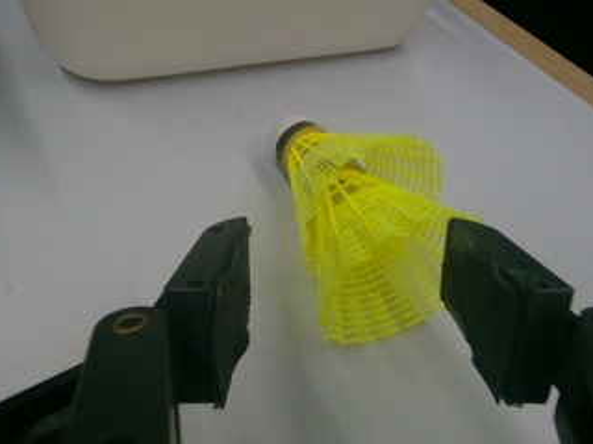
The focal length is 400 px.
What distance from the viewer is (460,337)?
162mm

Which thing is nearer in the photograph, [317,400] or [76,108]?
[317,400]

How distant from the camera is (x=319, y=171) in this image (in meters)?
0.146

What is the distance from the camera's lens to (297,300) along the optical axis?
16.1cm

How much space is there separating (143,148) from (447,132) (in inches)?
6.86

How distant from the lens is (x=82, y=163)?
18.4 cm

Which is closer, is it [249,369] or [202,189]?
[249,369]

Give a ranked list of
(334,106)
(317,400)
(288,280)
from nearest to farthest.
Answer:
(317,400) < (288,280) < (334,106)

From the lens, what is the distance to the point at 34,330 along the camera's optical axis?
0.139 meters

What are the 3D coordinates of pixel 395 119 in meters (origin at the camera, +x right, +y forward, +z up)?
(0.061, 0.243, 0.063)

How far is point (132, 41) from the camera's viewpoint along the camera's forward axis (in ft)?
0.655

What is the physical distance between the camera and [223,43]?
220mm

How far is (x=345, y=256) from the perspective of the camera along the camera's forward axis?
111 mm

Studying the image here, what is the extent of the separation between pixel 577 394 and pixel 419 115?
8.37 inches

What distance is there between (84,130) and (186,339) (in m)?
0.163

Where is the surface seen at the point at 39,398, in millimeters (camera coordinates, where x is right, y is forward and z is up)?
(-39, 62, -27)

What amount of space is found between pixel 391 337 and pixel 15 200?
0.530 feet
